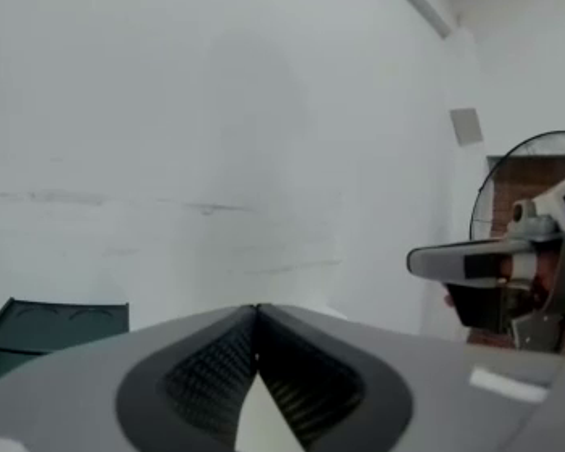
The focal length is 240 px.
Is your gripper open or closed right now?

My gripper looks closed, with its two fingertips meeting.

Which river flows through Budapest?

The Danube

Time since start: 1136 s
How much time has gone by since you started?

1136 seconds have gone by since I started.

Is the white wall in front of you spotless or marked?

The wall is marked with some scuffs and faint streaks.

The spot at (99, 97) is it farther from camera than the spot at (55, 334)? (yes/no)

Yes

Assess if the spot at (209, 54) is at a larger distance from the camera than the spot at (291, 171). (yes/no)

No

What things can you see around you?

I can see a white wall, a dark green object on the left, a round fan-like wire guard and a grey and black device on the right, a grey surface and my gripper's fingers.

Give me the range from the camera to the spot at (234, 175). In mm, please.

The distance from the camera to the spot at (234, 175) is 507 mm.

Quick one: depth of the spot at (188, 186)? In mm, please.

The z-distance from the camera to the spot at (188, 186) is 454 mm.

